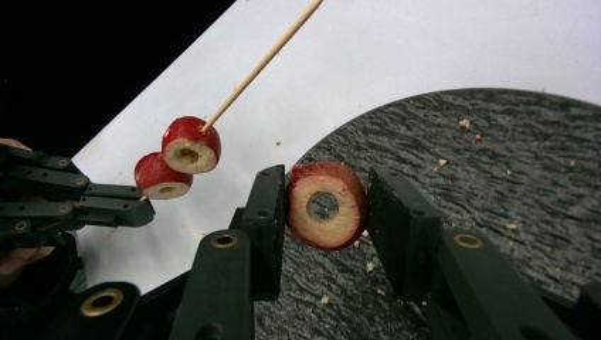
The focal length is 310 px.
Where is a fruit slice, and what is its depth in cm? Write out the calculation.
Location: (326, 225)
Edges: (327, 162), (327, 248)
Apparent size = 248 − 162 = 86 px
Physical size ≈ 2.8 cm
Depth = focal length × physical size / apparent size = 310 × 2.8 / 86 = 10.1 cm
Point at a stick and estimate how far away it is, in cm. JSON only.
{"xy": [209, 122], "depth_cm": 15.4}
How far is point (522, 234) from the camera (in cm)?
13.5
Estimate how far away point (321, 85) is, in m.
0.258
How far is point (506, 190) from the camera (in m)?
0.145
